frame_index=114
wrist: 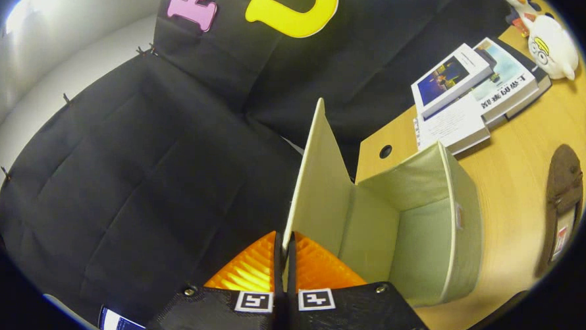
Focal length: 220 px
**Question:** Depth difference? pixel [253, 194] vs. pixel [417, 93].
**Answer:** 0.411 metres

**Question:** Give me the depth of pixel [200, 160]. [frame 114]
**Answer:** 0.869 metres

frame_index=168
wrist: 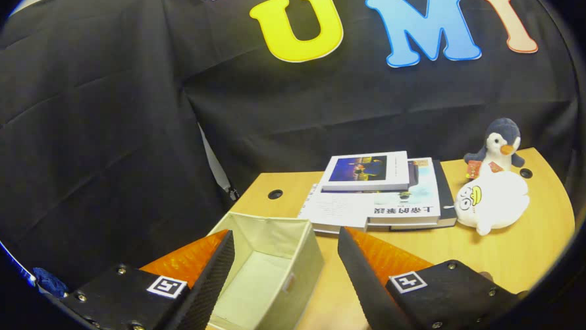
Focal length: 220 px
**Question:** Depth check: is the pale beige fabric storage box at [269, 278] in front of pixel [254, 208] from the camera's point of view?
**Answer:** yes

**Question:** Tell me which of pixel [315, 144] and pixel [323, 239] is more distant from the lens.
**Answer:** pixel [315, 144]

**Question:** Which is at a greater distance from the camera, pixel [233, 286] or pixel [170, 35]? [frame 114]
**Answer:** pixel [170, 35]

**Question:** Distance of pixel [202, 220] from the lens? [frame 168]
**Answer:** 1.026 metres

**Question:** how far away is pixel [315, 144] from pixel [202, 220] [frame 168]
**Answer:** 0.727 metres

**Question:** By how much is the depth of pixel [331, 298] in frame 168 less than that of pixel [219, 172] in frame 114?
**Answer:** 0.545 metres

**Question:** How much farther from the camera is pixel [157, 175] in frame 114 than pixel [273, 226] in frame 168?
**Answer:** 0.349 metres

